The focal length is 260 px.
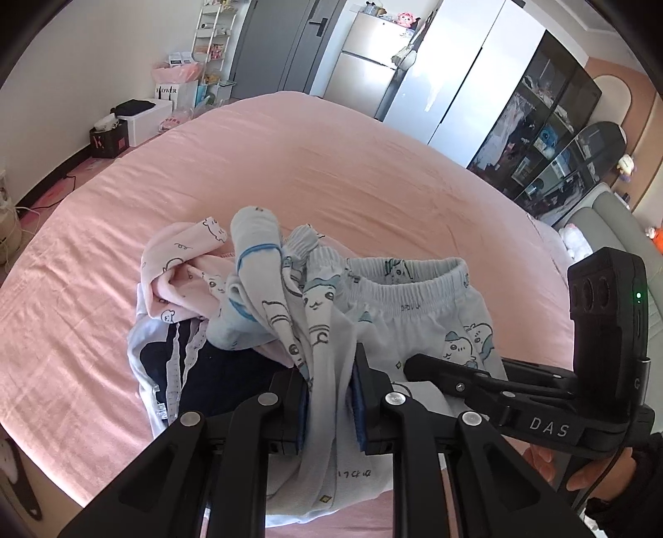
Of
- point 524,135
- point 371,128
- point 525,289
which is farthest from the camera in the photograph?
point 524,135

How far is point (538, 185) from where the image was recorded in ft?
5.122

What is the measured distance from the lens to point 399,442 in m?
0.061

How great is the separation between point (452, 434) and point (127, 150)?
164.2 cm

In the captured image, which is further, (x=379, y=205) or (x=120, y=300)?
(x=379, y=205)

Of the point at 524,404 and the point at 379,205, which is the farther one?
the point at 379,205

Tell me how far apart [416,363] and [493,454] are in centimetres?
8.7

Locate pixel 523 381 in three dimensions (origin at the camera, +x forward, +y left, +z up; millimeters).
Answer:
(116, -121, -62)

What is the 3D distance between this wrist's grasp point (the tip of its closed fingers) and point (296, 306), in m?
0.032

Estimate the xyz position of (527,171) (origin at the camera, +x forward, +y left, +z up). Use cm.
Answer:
(153.6, -170.0, 95.0)

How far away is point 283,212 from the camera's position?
36.1cm

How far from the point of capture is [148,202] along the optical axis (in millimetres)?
278

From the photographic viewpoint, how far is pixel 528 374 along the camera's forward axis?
0.117m

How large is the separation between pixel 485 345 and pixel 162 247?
24.6 cm

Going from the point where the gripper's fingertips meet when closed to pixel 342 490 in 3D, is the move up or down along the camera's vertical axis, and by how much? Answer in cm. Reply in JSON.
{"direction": "down", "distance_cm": 5.1}

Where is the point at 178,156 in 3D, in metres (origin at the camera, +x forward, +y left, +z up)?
(0.366, 0.272, 0.230)

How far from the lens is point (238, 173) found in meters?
0.386

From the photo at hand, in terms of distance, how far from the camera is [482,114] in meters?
1.319

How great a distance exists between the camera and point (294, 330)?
0.354 feet

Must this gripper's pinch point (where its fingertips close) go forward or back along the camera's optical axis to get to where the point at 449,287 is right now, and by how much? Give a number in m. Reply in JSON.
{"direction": "forward", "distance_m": 0.022}

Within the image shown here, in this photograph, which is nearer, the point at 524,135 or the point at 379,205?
the point at 379,205

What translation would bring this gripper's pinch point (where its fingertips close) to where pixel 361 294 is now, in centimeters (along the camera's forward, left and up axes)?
(1.8, -1.9, 2.8)

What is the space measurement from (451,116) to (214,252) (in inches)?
76.83

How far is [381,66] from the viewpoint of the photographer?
50.96 inches

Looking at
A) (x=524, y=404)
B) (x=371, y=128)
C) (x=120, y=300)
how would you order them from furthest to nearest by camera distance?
(x=371, y=128) → (x=120, y=300) → (x=524, y=404)

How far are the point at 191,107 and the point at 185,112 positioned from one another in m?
0.138

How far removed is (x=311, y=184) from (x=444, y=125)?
168.1 centimetres
